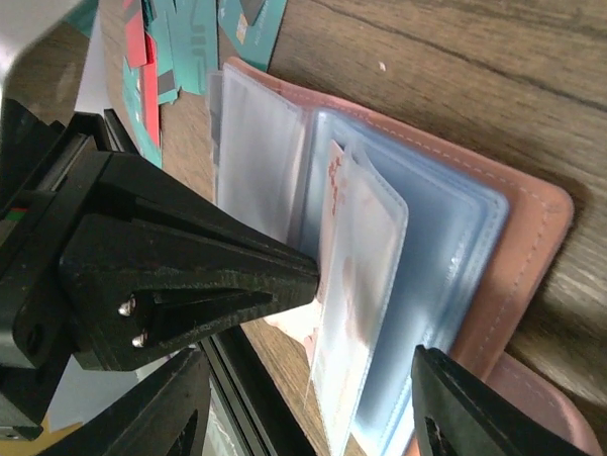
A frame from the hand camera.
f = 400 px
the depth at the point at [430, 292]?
Relative to the camera, the point at [430, 292] sits at a depth of 9.6 centimetres.
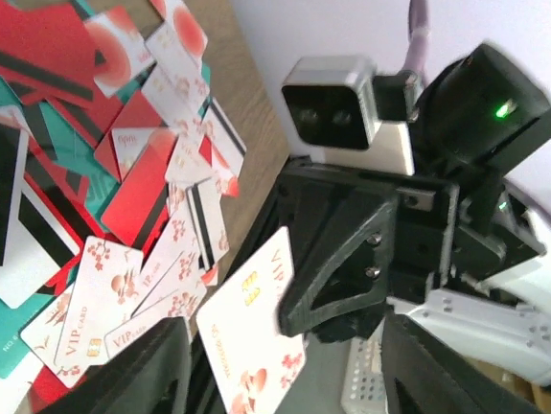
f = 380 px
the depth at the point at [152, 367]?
Relative to the camera, the point at [152, 367] sits at a depth of 7.4 centimetres.
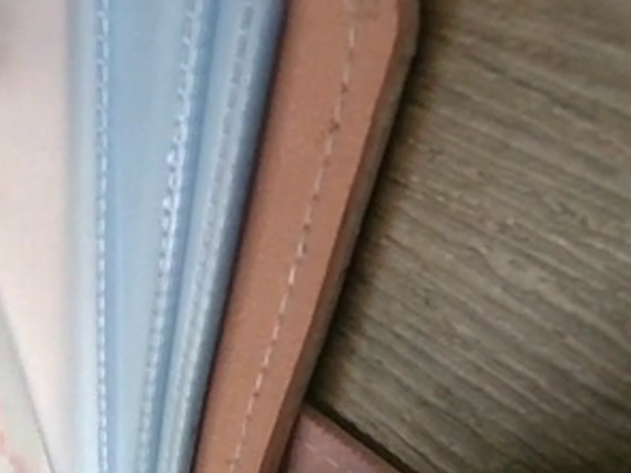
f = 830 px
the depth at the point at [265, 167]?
Relative to the camera, the point at [265, 167] sits at a depth of 7.2 centimetres.
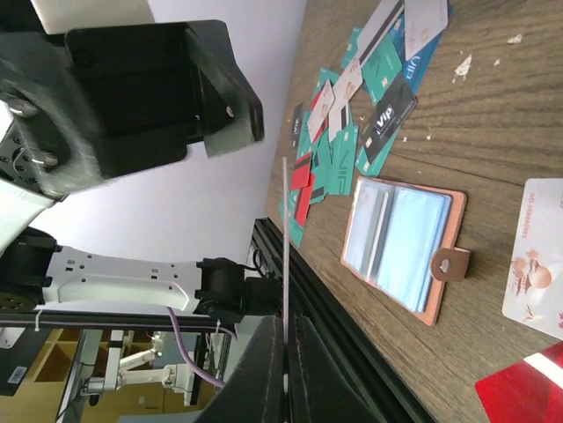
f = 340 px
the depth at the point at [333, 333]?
Relative to the camera, the point at [333, 333] sits at a depth of 41.5 centimetres.
